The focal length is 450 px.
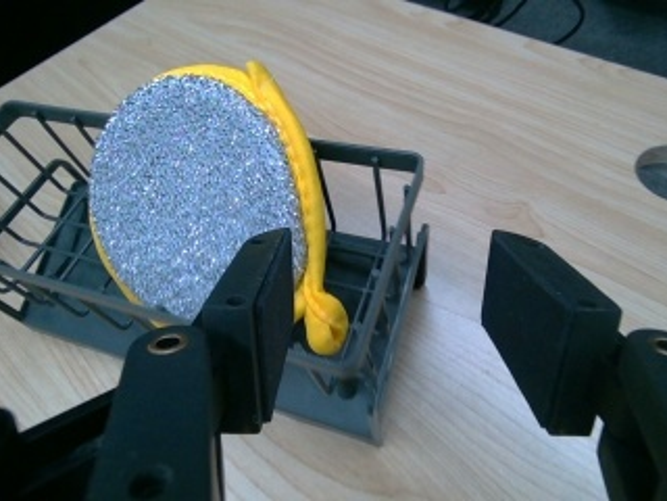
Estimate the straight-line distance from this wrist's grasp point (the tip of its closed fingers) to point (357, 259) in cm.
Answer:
12.9

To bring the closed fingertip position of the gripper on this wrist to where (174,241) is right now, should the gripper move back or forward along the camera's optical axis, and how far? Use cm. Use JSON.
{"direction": "forward", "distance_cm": 8.5}

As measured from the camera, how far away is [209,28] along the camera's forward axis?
0.461 metres

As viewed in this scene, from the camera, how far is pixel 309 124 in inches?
13.94

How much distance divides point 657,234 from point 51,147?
45.8 cm

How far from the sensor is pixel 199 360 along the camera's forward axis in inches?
2.56

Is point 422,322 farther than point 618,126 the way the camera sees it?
No

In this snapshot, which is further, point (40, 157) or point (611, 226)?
point (40, 157)

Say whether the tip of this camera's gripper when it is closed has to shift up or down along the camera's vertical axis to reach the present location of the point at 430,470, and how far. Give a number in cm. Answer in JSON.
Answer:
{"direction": "down", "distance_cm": 9.5}

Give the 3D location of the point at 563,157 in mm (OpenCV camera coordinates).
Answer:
(153, -62, 293)

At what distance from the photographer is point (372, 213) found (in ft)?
0.966

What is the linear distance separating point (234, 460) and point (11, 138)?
207mm

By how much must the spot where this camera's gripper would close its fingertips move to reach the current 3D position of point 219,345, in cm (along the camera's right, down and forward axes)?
(-3.2, 0.9, -3.8)

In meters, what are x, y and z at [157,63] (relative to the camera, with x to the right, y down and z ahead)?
(-0.168, -0.179, 0.441)

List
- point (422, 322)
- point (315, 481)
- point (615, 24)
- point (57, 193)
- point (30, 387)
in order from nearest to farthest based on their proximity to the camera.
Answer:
1. point (315, 481)
2. point (422, 322)
3. point (30, 387)
4. point (57, 193)
5. point (615, 24)

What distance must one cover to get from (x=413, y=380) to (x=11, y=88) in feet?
1.577

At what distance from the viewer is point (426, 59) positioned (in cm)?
37.6

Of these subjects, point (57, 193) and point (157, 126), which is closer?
point (157, 126)

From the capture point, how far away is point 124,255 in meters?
0.209

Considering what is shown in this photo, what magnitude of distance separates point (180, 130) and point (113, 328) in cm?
13.5

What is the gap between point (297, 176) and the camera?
0.170 metres

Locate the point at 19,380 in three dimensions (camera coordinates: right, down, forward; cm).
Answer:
(-18.4, 7.7, 27.3)

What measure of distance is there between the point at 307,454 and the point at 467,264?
0.135 meters

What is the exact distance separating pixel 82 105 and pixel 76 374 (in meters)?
0.267

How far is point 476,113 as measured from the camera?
33.0cm

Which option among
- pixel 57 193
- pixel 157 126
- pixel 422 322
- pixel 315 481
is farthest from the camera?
pixel 57 193

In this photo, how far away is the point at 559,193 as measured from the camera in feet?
0.912
